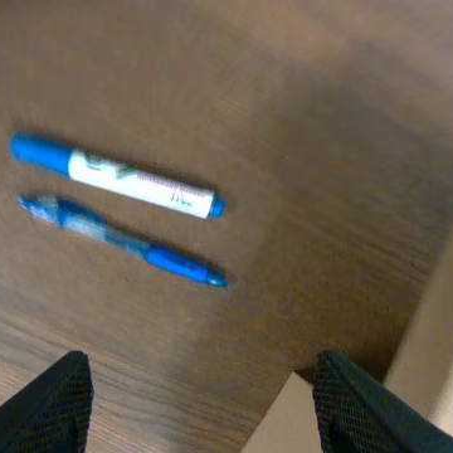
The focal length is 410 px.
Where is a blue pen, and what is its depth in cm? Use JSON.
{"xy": [54, 209], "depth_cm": 26.6}
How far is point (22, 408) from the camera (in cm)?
6.7
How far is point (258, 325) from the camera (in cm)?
28.1
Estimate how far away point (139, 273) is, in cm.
27.3
